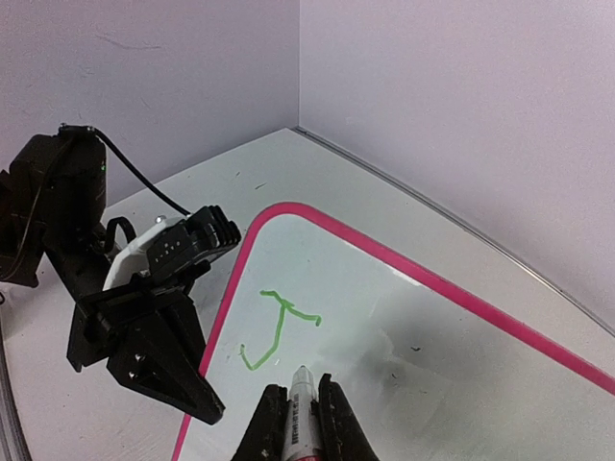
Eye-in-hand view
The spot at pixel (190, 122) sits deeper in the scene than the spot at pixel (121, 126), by 10 centimetres.
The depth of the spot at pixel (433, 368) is 13 centimetres.
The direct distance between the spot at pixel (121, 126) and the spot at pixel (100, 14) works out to 21 centimetres.
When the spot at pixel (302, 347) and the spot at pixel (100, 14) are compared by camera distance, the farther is the spot at pixel (100, 14).
